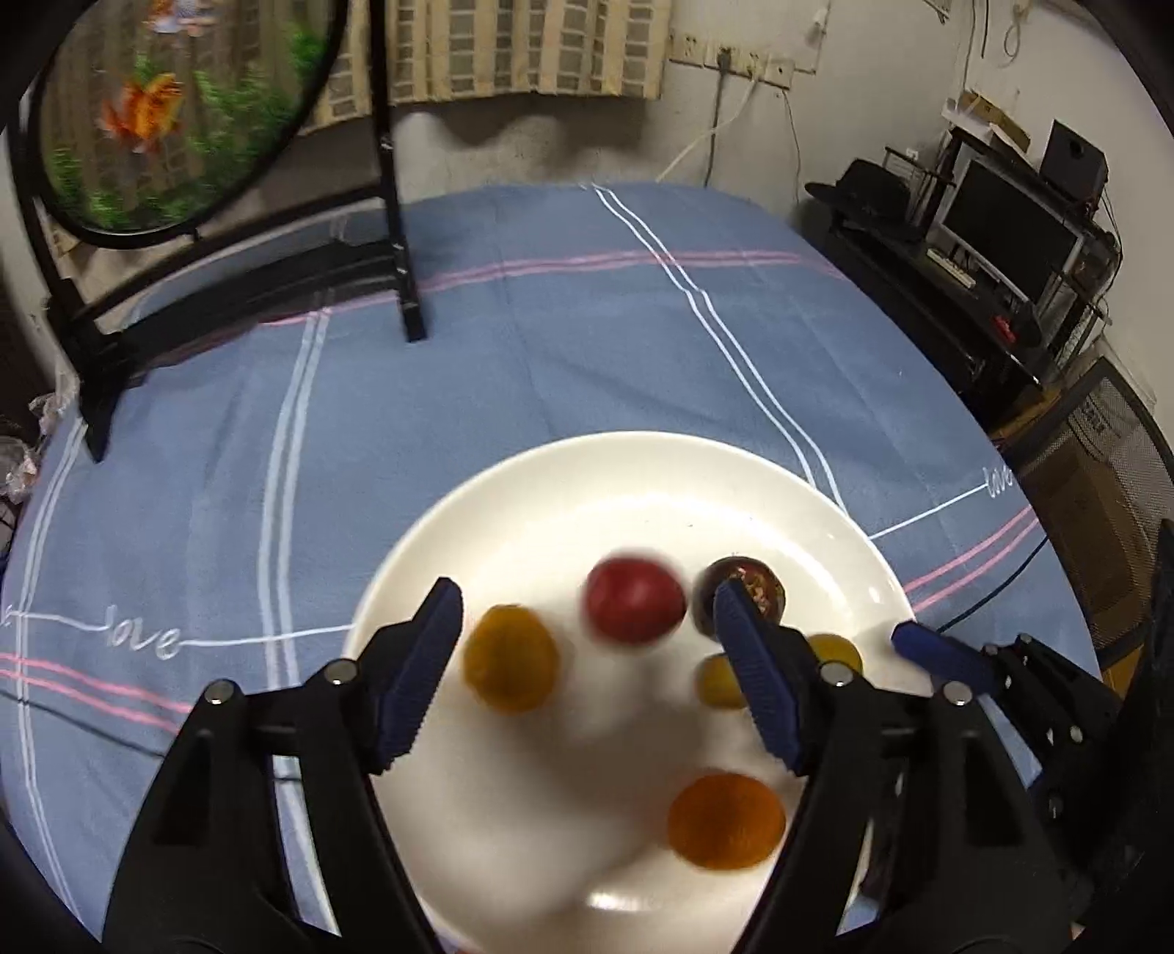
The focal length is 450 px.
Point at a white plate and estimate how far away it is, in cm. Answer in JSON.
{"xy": [527, 826], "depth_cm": 13.6}
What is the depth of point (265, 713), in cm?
6.1
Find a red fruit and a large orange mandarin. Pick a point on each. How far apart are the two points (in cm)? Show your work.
Red fruit: pixel (633, 601), depth ≈ 16.0 cm
Large orange mandarin: pixel (727, 823), depth ≈ 11.0 cm
Gap in the image plane ≈ 7.6 cm
Depth gap = 16.0 − 11.0 = 5.0 cm
Total distance = √(gap in the image plane² + depth gap²) = √(7.6² + 5.0²) = 9.1 cm
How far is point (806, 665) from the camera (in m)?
0.077
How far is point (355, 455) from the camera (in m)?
0.244
